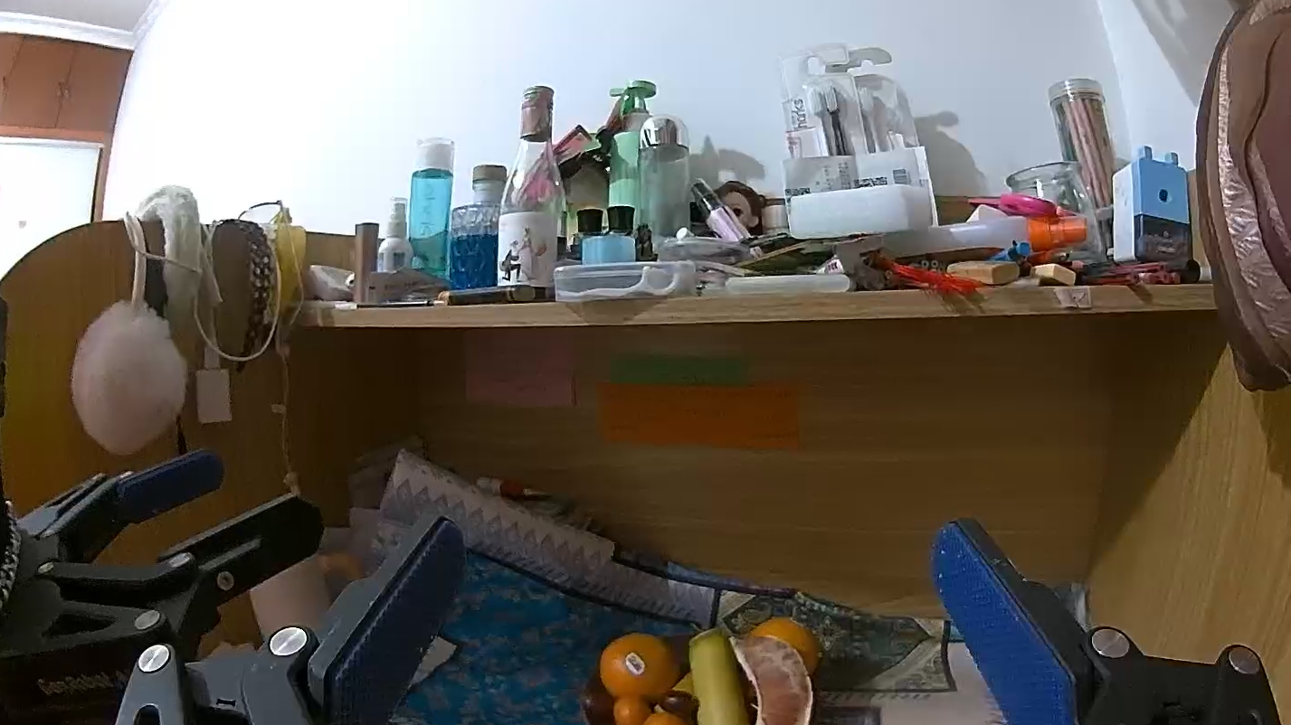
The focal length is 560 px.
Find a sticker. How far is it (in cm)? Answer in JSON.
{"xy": [659, 416], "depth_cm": 55.5}
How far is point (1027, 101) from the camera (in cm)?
43.2
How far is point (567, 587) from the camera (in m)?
0.48
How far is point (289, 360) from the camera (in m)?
0.43
